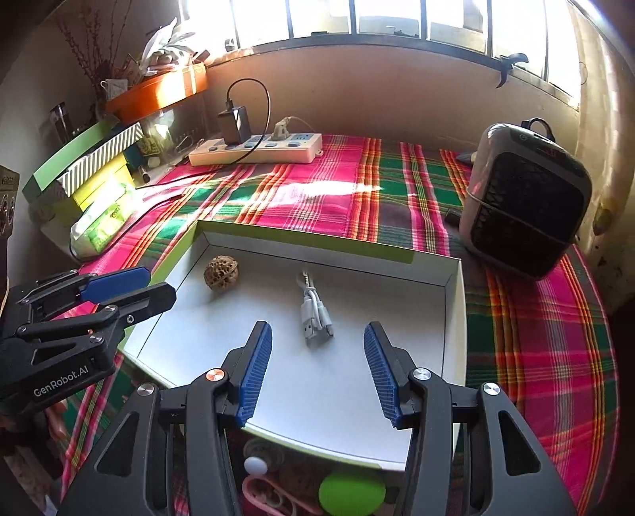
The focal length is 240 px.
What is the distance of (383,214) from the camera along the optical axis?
0.26 meters

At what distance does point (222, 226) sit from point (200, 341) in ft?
0.35

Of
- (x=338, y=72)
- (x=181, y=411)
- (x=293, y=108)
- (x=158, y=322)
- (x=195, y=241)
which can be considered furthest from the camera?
(x=293, y=108)

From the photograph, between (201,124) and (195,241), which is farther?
(201,124)

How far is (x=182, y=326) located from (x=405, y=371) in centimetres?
18.0

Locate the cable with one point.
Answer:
(316, 318)

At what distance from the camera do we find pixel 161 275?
0.609 ft

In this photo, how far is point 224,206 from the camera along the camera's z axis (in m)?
0.29

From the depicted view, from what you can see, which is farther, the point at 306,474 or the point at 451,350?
the point at 451,350

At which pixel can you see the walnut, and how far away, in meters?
(221,273), 0.189 meters

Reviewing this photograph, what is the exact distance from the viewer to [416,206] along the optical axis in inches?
10.46

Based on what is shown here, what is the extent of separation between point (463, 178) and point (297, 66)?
16.02 inches

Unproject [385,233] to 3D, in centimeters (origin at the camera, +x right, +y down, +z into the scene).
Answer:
(7.0, -3.3, 23.7)

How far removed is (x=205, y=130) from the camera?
529 millimetres

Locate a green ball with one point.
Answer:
(351, 492)

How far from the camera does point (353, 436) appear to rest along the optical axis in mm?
123

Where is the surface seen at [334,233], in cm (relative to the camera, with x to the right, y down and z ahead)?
(1.9, -3.2, 24.2)

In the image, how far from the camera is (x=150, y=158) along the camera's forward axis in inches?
17.85

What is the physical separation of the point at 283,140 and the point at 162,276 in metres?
0.30

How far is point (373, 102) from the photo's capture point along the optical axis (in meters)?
0.41
